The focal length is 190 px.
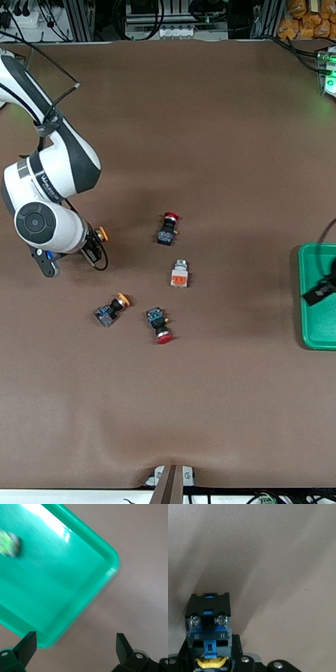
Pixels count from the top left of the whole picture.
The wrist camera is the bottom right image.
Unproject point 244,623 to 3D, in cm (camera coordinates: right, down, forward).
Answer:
(-0.7, 3.2, 17.3)

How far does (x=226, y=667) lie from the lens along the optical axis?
0.428 ft

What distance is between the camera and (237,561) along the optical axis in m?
0.149

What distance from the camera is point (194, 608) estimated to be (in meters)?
0.126

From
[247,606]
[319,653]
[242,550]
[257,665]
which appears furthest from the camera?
[319,653]

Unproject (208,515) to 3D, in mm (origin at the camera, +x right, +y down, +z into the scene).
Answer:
(-30, -51, 129)

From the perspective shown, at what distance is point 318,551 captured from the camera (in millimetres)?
171

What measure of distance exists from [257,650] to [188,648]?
0.259 feet

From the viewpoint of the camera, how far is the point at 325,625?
0.208 metres

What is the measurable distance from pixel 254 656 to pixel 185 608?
0.065 m

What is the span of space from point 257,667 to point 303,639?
0.097 meters

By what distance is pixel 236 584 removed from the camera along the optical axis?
0.512 feet

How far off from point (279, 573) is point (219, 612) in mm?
67

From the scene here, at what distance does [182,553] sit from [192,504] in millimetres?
35

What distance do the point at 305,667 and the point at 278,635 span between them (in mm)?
60

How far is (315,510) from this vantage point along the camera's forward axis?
156 millimetres

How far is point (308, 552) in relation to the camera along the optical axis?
16.9cm

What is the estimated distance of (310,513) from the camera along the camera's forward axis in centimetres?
15.5

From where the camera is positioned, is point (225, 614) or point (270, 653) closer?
point (225, 614)

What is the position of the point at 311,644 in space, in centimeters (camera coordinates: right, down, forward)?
(6.1, 5.9, 21.2)

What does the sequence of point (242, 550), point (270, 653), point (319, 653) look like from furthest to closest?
point (319, 653) → point (270, 653) → point (242, 550)

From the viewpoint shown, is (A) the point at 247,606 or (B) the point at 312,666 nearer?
(A) the point at 247,606

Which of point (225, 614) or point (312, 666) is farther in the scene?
point (312, 666)
